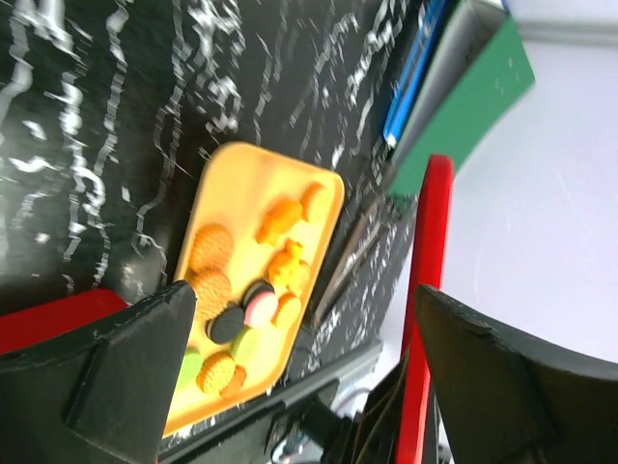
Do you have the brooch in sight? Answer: No.
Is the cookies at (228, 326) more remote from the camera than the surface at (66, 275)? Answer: Yes.
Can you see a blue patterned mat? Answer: No.
